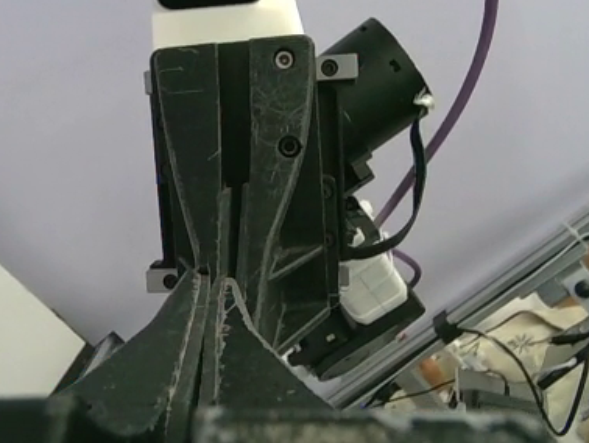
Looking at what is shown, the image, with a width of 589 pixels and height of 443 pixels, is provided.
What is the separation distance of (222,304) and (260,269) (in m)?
0.05

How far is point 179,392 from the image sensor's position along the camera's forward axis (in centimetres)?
7.8

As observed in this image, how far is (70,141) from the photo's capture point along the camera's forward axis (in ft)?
2.67

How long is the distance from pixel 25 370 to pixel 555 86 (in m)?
0.74

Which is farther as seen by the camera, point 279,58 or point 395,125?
point 395,125

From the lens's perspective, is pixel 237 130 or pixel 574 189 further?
pixel 574 189

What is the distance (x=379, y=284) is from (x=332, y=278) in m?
0.32

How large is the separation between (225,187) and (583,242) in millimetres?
692

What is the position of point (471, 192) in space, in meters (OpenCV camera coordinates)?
(0.224, -0.037, 0.808)

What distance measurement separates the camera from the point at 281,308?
0.22 m

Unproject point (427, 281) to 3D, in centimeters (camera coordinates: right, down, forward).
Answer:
(17.8, 8.1, 85.3)

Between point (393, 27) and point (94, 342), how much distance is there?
2.023 feet

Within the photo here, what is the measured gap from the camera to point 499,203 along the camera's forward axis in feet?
2.66

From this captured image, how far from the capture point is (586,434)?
2.76 metres

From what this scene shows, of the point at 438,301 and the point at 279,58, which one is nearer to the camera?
the point at 279,58

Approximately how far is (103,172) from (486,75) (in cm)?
51.0

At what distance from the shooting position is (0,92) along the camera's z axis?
79.7 centimetres

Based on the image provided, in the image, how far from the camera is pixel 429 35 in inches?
29.27

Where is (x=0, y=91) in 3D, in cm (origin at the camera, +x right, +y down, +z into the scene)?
(-40.0, -17.8, 79.6)

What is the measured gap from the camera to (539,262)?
80.5 cm

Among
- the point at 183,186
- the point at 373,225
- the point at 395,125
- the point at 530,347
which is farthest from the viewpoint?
the point at 530,347

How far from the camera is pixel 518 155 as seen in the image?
2.587 feet

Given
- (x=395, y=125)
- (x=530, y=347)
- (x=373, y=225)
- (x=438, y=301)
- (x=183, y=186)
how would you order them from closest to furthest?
(x=183, y=186), (x=395, y=125), (x=373, y=225), (x=530, y=347), (x=438, y=301)
